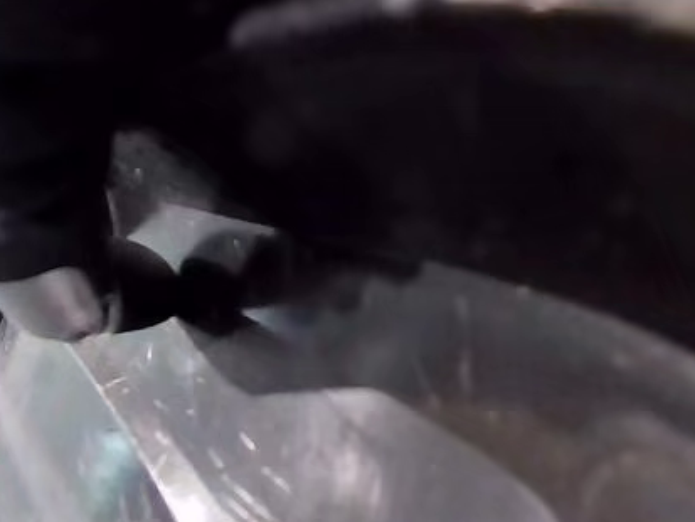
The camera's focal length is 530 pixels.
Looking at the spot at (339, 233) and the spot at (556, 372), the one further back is the spot at (339, 233).
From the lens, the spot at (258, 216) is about 11.3cm away.
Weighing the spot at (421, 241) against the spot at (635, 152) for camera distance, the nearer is the spot at (635, 152).
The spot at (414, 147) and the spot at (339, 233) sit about 2.3cm from each other.
